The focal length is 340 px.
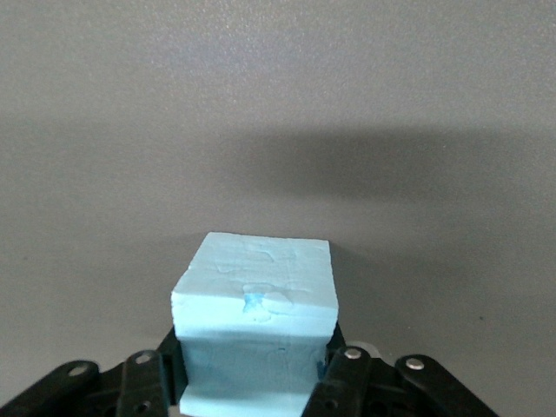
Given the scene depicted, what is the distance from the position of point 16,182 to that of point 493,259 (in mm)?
241

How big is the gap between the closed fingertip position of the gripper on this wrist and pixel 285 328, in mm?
50

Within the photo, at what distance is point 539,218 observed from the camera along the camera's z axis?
0.501ft

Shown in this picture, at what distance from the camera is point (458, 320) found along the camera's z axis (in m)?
0.174

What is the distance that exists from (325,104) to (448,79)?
51 mm

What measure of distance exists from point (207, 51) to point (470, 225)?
0.466 ft

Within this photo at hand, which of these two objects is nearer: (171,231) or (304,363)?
(304,363)

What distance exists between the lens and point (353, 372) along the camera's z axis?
10.3 cm

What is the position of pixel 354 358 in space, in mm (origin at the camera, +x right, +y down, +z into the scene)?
(24, 49, 112)

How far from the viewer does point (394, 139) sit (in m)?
0.147

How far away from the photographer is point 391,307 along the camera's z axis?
0.574ft

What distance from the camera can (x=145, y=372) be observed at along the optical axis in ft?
0.340

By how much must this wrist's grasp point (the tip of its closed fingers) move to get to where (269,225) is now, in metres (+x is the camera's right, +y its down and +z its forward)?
(0.005, -0.056, 0.002)

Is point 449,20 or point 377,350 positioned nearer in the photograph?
point 449,20

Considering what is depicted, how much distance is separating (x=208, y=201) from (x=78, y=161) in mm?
67

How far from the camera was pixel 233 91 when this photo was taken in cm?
14.7

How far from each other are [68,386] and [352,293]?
126 mm

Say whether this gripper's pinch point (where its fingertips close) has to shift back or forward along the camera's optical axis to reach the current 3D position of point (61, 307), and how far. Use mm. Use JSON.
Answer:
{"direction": "forward", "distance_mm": 31}

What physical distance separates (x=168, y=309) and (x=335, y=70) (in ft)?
0.493

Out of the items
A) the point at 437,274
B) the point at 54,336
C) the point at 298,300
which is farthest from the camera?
the point at 54,336

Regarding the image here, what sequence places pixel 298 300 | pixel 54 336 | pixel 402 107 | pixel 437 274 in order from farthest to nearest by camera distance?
pixel 54 336
pixel 437 274
pixel 402 107
pixel 298 300

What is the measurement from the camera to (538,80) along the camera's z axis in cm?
13.4

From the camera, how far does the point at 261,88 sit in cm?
14.5

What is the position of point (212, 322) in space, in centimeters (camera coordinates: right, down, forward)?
(-2.5, 4.0, 12.1)

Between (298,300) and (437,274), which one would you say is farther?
(437,274)

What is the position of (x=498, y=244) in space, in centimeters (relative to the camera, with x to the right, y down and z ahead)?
(10.3, 1.5, 15.8)

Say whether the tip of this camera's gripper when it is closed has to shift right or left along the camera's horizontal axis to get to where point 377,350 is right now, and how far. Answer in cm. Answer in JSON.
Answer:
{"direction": "right", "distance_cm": 6.4}
